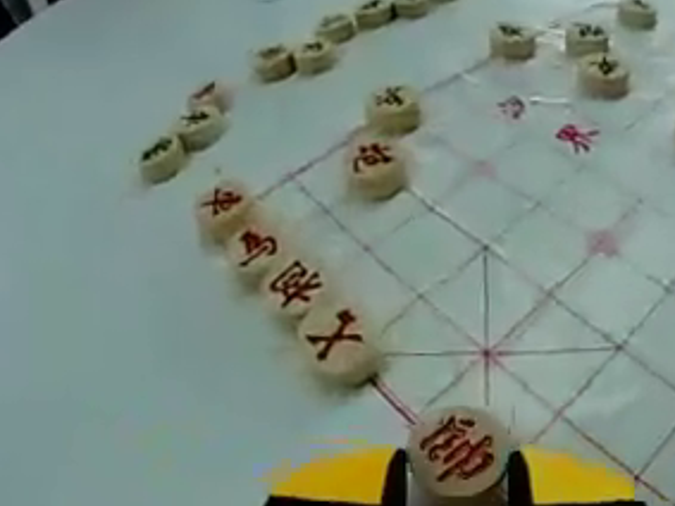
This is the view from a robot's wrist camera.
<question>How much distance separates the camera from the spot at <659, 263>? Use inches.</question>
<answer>6.0 in</answer>
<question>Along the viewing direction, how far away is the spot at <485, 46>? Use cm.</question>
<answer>26.6 cm</answer>
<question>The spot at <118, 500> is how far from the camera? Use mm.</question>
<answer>149 mm</answer>
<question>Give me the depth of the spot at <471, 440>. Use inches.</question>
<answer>4.5 in</answer>
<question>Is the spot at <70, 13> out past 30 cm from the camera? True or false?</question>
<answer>true</answer>
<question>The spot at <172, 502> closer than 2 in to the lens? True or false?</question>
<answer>false</answer>
